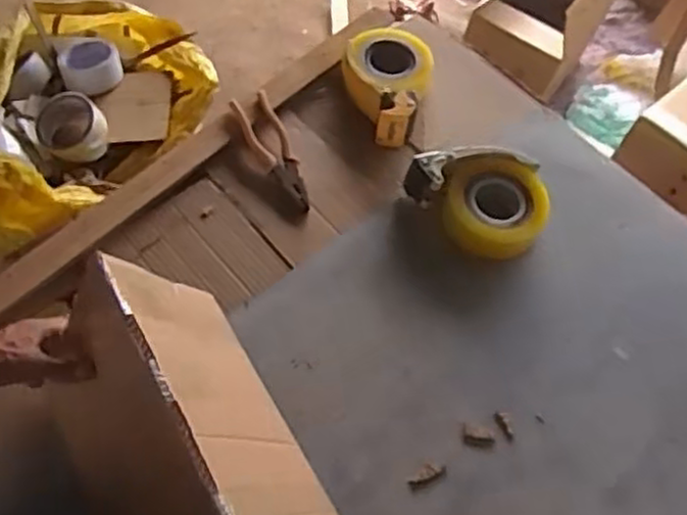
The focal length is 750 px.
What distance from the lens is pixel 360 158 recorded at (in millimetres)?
1031

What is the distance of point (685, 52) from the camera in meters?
2.136

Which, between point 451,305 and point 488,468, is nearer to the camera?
point 488,468

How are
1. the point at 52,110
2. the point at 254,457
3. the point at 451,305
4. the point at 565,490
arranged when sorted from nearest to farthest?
the point at 254,457 < the point at 565,490 < the point at 451,305 < the point at 52,110

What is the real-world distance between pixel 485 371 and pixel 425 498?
0.550ft

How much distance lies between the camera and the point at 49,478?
0.742 m

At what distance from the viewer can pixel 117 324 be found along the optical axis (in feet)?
2.450

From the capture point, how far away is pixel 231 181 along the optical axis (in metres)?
0.977

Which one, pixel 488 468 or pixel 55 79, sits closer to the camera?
pixel 488 468

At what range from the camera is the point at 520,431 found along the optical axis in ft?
2.757

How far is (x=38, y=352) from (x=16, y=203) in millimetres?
306

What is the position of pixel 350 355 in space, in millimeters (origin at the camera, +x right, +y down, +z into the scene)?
(7, 112, 869)

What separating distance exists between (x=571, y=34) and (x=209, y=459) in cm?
154.1

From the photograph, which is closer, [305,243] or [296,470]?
[296,470]

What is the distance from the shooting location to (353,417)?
0.830 meters

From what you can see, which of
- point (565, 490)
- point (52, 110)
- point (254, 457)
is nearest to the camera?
point (254, 457)

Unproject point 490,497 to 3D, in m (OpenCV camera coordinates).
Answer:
(0.152, 0.250, 0.799)

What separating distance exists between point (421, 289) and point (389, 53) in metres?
0.371

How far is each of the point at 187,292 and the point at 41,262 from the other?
0.216 meters

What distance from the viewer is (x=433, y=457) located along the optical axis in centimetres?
81.5

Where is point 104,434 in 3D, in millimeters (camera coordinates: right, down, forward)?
(-236, 175, 728)

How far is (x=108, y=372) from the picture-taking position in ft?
2.423

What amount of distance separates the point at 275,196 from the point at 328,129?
15.3cm
